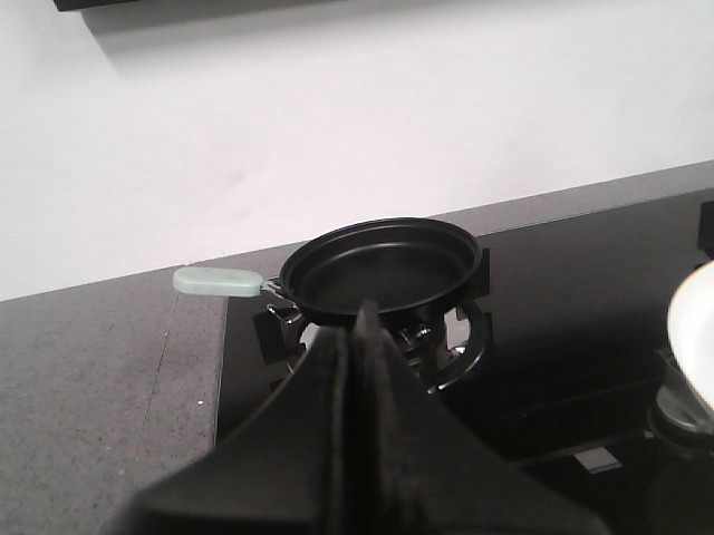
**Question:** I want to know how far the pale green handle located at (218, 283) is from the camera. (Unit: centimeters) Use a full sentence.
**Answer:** The pale green handle located at (218, 283) has a depth from the camera of 40.2 cm.

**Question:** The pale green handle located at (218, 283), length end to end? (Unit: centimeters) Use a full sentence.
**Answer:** From one end to the other, the pale green handle located at (218, 283) is roughly 6.6 cm.

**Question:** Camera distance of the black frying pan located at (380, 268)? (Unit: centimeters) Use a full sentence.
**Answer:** The black frying pan located at (380, 268) appears at a camera distance of 50.2 cm.

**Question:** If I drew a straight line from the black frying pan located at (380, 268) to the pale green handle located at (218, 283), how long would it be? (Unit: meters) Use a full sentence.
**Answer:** The real-world distance between the black frying pan located at (380, 268) and the pale green handle located at (218, 283) is approximately 0.159 m.

